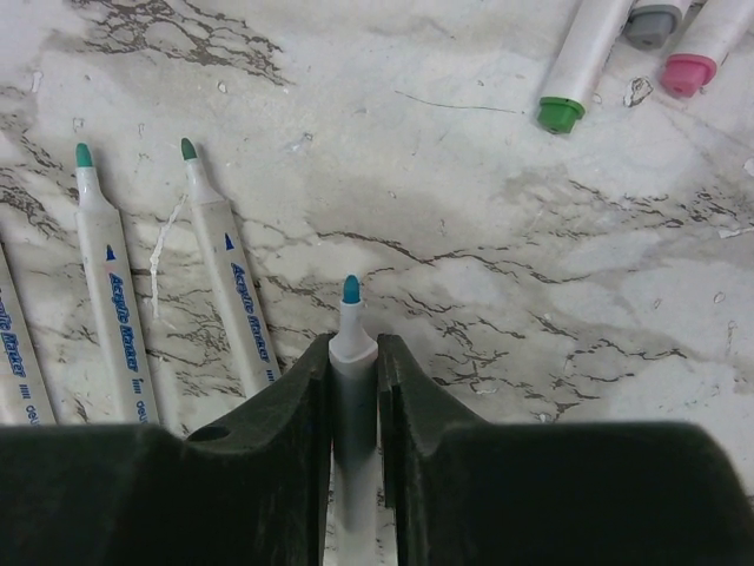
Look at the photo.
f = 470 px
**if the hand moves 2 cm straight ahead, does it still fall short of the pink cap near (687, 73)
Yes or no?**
Yes.

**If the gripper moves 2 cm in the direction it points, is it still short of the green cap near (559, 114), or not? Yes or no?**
Yes.

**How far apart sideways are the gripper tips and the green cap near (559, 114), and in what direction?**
5.7 cm to the right.

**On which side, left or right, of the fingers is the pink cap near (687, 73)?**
Right.

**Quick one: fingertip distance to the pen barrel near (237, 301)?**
4.0 cm.

